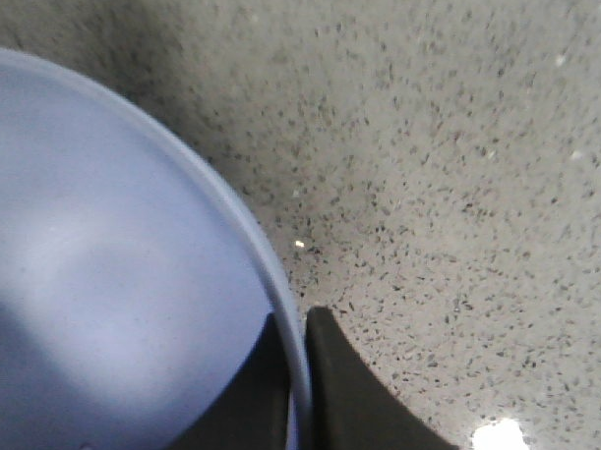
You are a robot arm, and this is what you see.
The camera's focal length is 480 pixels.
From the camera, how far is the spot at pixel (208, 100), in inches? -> Maybe 8.1 in.
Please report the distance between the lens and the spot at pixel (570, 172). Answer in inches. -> 7.7 in.
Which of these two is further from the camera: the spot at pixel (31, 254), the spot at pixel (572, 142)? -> I think the spot at pixel (572, 142).
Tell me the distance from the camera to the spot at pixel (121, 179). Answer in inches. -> Estimated at 5.8 in.
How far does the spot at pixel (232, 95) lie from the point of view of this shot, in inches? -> Roughly 8.0 in from the viewpoint.
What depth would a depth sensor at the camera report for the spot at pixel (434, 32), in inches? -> Its depth is about 8.0 in.
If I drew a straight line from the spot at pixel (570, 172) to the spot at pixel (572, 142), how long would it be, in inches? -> About 0.5 in, straight-line.
